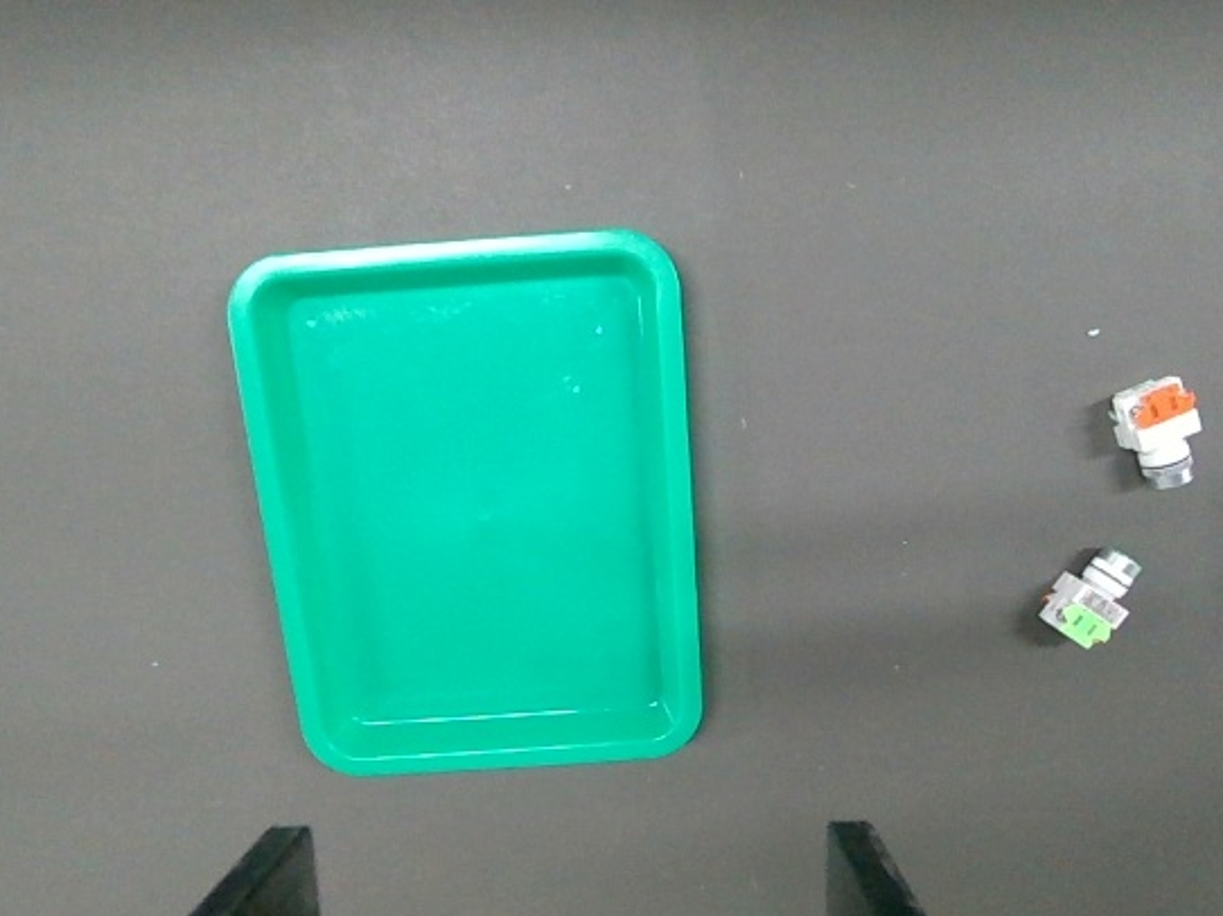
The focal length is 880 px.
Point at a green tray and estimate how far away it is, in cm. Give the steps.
Location: (465, 407)
Edge pixels: (450, 244), (489, 766)
Apparent size = √((489 − 450)² + (766 − 244)²) = 523 px
True size ≈ 32.8 cm
Depth = focal length × true size / apparent size = 880 × 32.8 / 523 = 55.2 cm
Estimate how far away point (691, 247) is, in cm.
52.2
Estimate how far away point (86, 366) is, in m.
0.54
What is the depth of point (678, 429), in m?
0.52
